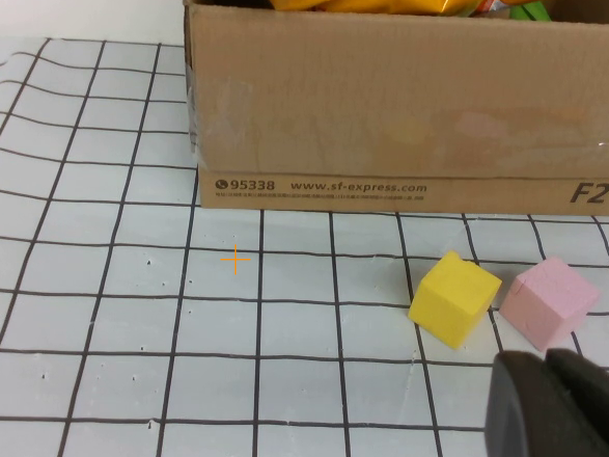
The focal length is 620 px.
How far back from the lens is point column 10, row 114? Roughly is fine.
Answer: about 50 cm
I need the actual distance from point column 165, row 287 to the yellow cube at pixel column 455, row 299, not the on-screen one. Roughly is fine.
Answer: about 18 cm
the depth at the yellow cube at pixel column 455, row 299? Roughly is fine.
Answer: about 36 cm
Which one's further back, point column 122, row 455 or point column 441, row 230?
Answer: point column 441, row 230
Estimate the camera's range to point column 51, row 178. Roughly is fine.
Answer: about 46 cm
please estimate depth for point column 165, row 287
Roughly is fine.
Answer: about 40 cm
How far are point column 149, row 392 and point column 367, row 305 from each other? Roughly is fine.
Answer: about 14 cm
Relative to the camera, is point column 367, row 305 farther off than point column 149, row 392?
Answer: yes
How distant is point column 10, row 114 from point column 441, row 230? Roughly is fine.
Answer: about 35 cm
